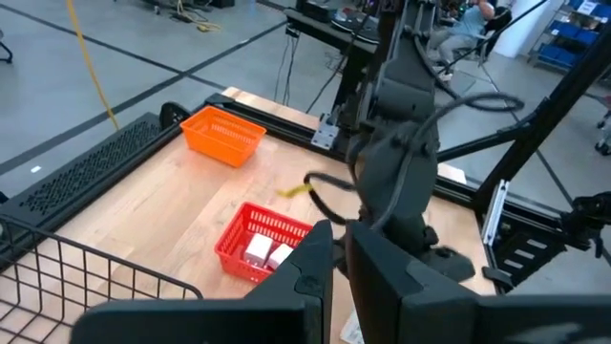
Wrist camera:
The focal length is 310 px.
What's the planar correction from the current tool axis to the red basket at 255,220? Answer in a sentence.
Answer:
The alignment correction needed for the red basket at 255,220 in the end effector's frame is 4.0 inches left and 7.7 inches down.
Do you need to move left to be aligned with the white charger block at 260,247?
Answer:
yes
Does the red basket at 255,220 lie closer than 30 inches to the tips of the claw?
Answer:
yes
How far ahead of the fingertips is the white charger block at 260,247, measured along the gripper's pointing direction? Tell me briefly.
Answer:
Around 12.8 inches forward.
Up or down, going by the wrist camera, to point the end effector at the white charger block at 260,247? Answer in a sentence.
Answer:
It has to go down to point at the white charger block at 260,247.
